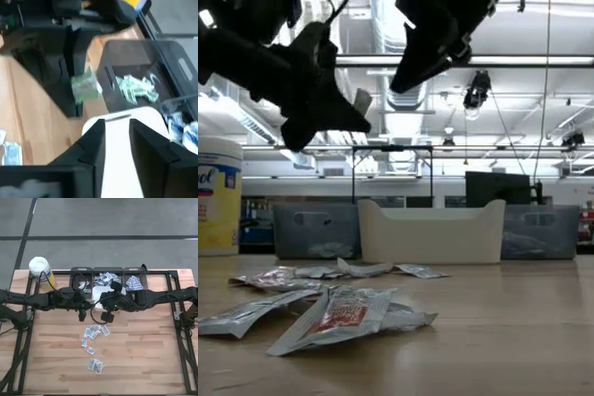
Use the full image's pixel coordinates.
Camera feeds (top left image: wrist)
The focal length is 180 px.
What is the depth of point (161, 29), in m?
2.04
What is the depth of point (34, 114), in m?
0.32
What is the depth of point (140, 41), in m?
0.38
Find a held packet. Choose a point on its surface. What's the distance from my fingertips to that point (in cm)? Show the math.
Where the fingertips would meet: pixel (121, 128), depth ≈ 10.9 cm
Held packet: pixel (84, 88), depth ≈ 15.3 cm
Ahead = object depth - fingertip depth = 15.3 - 10.9 = 4.4 cm
Right of the fingertips ≈ -2.7 cm
Down from the fingertips ≈ -2.6 cm
Distance = sqrt(ahead^2 + right^2 + down^2) = sqrt(4.4^2 + (-2.7)^2 + (-2.6)^2) = 5.8 cm
